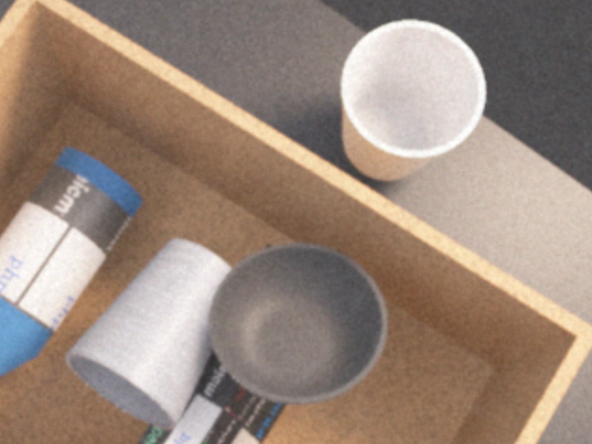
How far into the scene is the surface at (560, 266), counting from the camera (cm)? Close to 77.0 cm.
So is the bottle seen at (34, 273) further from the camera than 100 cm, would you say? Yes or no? no
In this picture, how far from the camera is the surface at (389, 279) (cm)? It's roughly 69.8 cm from the lens.
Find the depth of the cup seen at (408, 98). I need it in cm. Estimated at 77.7 cm.
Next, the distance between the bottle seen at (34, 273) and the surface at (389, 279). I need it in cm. Estimated: 23.4 cm.
